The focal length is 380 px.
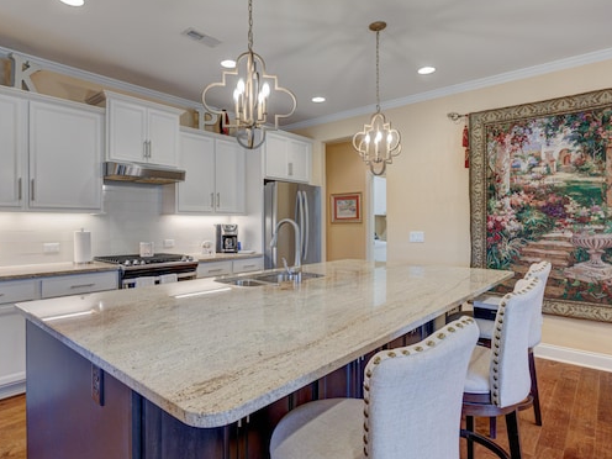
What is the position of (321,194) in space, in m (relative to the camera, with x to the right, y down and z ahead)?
(0.20, -0.48, 5.16)

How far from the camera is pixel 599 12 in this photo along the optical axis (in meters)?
2.73

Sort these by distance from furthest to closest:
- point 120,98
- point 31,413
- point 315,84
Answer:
point 315,84 → point 120,98 → point 31,413

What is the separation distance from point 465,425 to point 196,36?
327 cm

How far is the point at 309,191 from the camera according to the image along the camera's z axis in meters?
4.95

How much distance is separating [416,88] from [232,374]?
13.0 feet

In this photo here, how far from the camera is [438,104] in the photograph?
421 centimetres

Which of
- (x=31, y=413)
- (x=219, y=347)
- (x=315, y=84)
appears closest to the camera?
(x=219, y=347)

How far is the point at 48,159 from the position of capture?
115 inches

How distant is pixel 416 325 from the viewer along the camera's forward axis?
55.3 inches

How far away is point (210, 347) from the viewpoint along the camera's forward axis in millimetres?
1072

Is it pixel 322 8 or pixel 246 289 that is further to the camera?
pixel 322 8

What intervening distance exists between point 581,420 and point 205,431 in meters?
2.55

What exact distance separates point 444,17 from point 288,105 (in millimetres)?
2223

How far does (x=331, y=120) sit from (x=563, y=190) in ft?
9.11

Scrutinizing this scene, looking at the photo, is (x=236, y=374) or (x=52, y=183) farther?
(x=52, y=183)

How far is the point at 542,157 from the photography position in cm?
357

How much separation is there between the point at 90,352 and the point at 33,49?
10.2 ft

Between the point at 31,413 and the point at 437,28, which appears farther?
the point at 437,28

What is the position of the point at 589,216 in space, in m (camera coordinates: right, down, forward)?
(2.42, -0.11, 3.36)

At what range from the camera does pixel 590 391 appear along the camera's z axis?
9.52ft

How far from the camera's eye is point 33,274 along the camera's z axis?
2.60 metres

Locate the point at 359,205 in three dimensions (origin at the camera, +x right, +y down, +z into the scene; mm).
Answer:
(846, -385, 6058)
